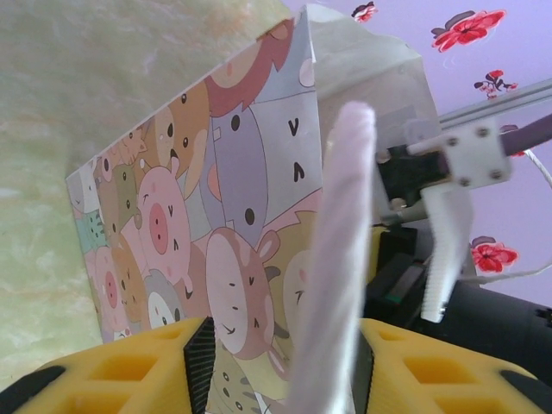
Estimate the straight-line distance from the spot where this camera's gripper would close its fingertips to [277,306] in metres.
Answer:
0.037

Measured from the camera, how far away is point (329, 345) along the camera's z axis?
86 mm

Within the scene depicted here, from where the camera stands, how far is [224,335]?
15.9 centimetres

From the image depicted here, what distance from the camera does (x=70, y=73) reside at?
310mm

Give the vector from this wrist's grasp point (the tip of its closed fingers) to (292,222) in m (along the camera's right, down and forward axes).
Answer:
(0.005, -0.024, 0.024)

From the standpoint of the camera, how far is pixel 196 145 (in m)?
0.152

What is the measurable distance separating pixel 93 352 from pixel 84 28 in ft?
1.181

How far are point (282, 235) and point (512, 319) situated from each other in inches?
3.73

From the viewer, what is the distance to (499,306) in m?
0.134

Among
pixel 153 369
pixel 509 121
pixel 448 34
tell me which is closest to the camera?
pixel 153 369

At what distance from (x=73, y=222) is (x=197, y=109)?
20.8cm

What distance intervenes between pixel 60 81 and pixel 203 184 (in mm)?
243

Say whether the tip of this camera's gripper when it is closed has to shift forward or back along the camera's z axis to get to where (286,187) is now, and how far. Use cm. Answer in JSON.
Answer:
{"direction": "forward", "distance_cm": 2.4}

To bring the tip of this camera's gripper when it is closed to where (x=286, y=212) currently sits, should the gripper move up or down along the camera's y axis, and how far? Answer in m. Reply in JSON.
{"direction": "up", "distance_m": 0.028}

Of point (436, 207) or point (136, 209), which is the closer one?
point (436, 207)

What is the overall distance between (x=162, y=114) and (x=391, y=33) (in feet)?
2.036

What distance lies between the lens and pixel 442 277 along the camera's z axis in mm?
134

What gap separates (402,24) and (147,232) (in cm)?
63.4

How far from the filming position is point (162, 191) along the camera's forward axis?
0.590 ft

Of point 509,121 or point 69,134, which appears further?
point 509,121

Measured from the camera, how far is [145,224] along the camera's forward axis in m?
0.200

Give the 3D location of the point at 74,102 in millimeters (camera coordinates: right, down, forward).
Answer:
(-185, -96, 308)

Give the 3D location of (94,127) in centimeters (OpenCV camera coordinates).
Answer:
(-17.1, -7.5, 31.8)

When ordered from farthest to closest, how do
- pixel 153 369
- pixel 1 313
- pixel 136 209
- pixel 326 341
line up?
1. pixel 1 313
2. pixel 136 209
3. pixel 326 341
4. pixel 153 369

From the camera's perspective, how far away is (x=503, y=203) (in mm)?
787

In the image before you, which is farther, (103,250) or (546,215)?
(546,215)

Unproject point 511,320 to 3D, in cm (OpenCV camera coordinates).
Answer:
(9.0, 4.4, 12.9)
